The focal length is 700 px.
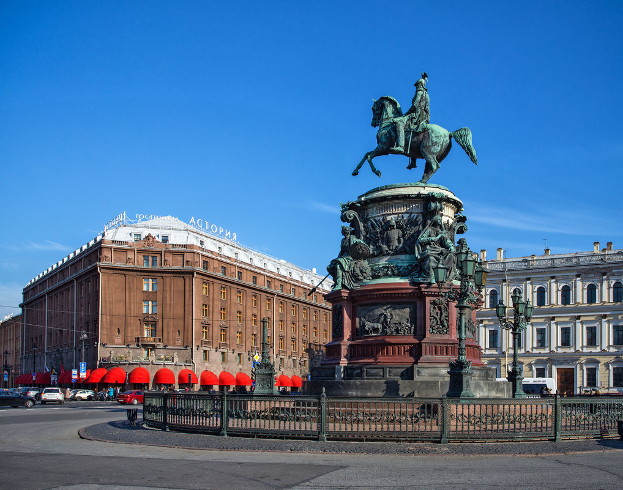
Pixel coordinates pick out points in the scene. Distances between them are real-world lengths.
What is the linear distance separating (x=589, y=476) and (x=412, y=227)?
1548 cm

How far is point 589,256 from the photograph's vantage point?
7531 centimetres

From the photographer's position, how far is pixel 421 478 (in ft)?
41.6

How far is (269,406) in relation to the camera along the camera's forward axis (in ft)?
62.4

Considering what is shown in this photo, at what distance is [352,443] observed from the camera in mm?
17656

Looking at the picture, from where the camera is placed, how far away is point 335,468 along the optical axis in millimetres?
13812

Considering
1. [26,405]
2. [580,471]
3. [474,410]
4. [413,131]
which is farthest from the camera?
[26,405]

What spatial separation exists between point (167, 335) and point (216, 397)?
57.6m

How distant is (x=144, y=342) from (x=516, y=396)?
54519mm

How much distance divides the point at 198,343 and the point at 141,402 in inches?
723

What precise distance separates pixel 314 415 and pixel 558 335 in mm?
63678

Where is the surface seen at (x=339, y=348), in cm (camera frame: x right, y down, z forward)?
(108, 395, 2661)

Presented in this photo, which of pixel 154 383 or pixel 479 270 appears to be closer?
pixel 479 270

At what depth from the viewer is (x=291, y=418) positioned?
743 inches

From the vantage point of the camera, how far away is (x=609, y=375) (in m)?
72.8

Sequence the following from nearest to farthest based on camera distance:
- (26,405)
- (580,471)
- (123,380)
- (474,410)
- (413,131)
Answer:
(580,471), (474,410), (413,131), (26,405), (123,380)

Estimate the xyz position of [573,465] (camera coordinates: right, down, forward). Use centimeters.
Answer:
(535, 452, 1432)

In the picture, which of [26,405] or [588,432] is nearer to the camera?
[588,432]

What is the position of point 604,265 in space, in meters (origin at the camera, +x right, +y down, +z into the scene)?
(31.02, 2.20, 74.00)

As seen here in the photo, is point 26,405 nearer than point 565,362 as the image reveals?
Yes

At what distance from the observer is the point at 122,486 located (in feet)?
38.1

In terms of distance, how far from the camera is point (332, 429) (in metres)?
18.7

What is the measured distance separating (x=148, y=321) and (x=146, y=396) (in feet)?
174
